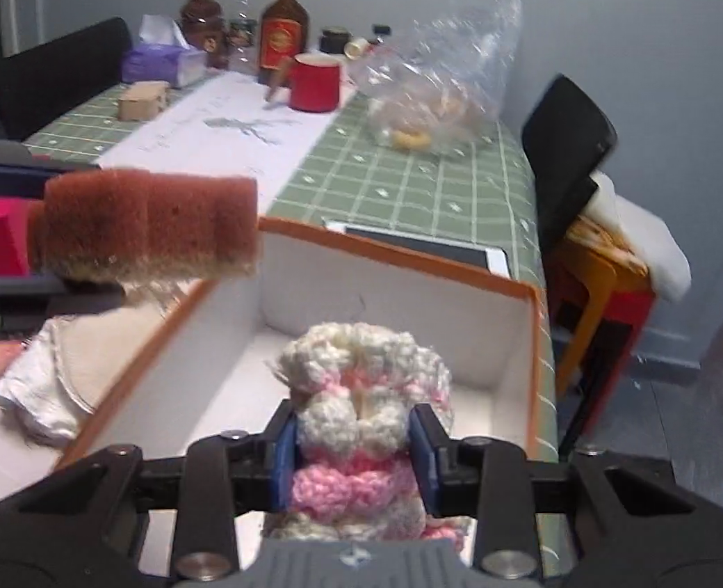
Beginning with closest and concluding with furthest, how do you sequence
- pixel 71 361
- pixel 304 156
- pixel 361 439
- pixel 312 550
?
pixel 312 550
pixel 361 439
pixel 71 361
pixel 304 156

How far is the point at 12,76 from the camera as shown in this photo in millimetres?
713

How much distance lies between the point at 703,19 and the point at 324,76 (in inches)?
34.22

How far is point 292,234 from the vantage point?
378mm

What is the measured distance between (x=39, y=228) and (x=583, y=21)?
1.142 m

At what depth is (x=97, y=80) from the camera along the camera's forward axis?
0.907 m

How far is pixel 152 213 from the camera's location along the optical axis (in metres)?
0.132

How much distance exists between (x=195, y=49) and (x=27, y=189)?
0.943m

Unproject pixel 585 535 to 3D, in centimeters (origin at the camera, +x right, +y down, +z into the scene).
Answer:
(3.6, 3.8, 7.1)

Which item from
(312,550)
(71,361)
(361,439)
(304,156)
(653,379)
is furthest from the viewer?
(653,379)

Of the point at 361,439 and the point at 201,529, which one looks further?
the point at 361,439

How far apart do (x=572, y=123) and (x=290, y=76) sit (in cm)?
48.1

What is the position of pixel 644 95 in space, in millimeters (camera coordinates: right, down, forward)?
(651, -455, 1009)

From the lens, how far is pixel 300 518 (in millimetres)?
119

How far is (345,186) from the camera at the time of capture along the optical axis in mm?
675

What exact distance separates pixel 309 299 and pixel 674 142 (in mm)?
1094

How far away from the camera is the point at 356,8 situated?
101.0 cm

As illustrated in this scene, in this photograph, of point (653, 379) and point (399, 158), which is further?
point (653, 379)

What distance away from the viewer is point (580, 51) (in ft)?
3.218

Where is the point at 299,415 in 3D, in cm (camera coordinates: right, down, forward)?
(-1.6, 3.1, 13.1)

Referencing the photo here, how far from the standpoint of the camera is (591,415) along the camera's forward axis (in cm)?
117.8

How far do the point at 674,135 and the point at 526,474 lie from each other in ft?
4.177

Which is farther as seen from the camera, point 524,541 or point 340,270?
point 340,270
